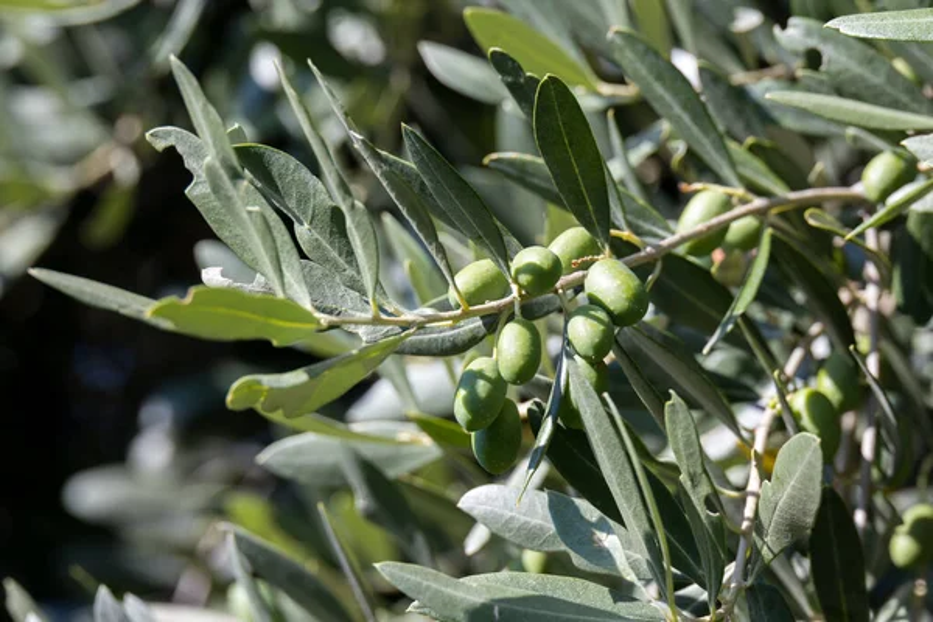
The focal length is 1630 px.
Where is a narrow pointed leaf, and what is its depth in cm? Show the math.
Location: (345, 196)
Edges: (308, 62), (373, 305)
Size in the image = sqrt((373 - 308)^2 + (305 - 62)^2) = 252 px
Physical size ≈ 6.3 cm
Distance = focal length * physical size / size in the image = 1630 * 6.3 / 252 = 40.8 cm
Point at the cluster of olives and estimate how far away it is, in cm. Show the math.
Location: (524, 336)
Edges: (475, 451), (599, 246)
Size in the image = sqrt((599 - 475)^2 + (451 - 246)^2) = 240 px
Physical size ≈ 6.1 cm
Distance = focal length * physical size / size in the image = 1630 * 6.1 / 240 = 41.4 cm
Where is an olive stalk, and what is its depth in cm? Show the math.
Location: (632, 262)
Edges: (324, 327), (860, 192)
Size in the image = sqrt((860 - 324)^2 + (327 - 192)^2) = 553 px
Physical size ≈ 16.3 cm
Distance = focal length * physical size / size in the image = 1630 * 16.3 / 553 = 48.0 cm
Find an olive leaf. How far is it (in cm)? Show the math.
Location: (573, 156)
Edges: (545, 78), (604, 244)
Size in the image = sqrt((604 - 545)^2 + (244 - 78)^2) = 176 px
Physical size ≈ 4.8 cm
Distance = focal length * physical size / size in the image = 1630 * 4.8 / 176 = 44.5 cm
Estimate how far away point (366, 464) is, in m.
0.602
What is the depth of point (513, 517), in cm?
45.0
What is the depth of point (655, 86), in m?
0.506
